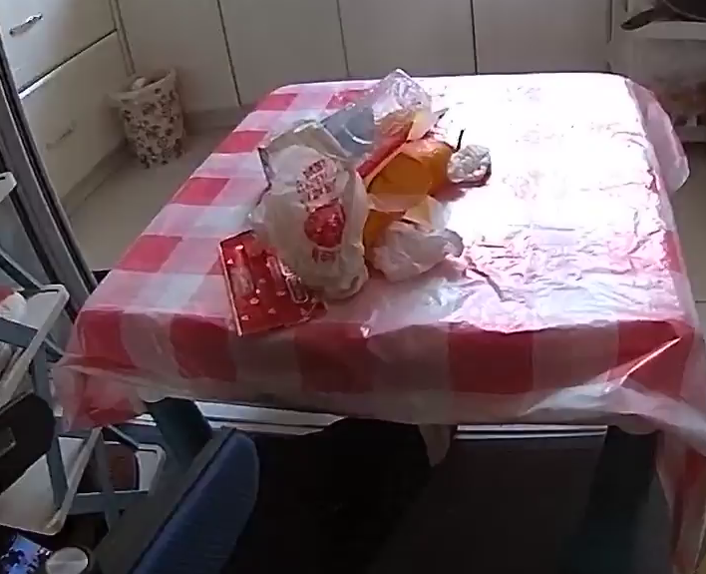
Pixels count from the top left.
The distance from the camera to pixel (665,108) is 130.3 centimeters.
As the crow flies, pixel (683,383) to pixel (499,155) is 33.3 centimeters.
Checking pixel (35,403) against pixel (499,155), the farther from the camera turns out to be pixel (499,155).
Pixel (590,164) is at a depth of 55.4 centimeters.
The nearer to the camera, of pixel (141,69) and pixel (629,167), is pixel (629,167).
